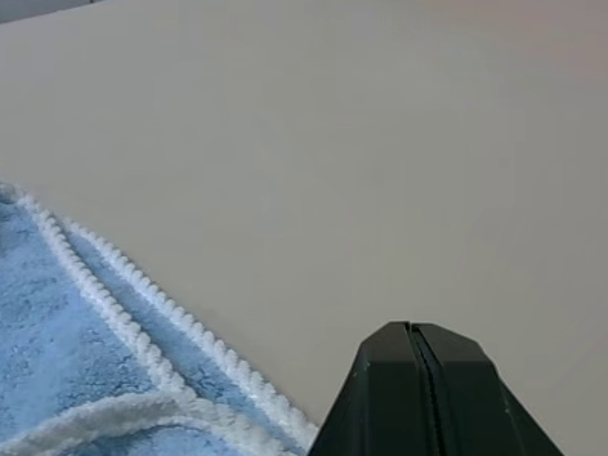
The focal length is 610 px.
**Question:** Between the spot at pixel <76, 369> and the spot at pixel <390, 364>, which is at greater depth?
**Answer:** The spot at pixel <76, 369> is more distant.

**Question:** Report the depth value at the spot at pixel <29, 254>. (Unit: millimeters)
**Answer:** Around 244 millimetres.

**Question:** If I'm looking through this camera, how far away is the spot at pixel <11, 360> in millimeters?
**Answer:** Depth: 197 millimetres.

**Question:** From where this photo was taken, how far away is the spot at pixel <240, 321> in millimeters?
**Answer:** 216 millimetres or so.

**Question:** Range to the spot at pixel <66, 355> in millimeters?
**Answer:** 189 millimetres from the camera.

